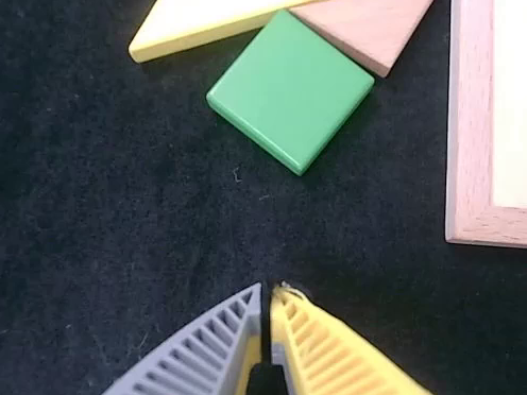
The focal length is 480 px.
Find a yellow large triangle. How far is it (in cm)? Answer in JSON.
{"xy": [201, 9], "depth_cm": 14.1}
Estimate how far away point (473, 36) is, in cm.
14.4
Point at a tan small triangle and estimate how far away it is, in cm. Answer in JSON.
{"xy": [371, 24], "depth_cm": 14.2}
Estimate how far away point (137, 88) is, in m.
0.14
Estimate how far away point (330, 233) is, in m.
0.14
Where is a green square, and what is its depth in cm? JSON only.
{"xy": [291, 89], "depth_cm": 13.6}
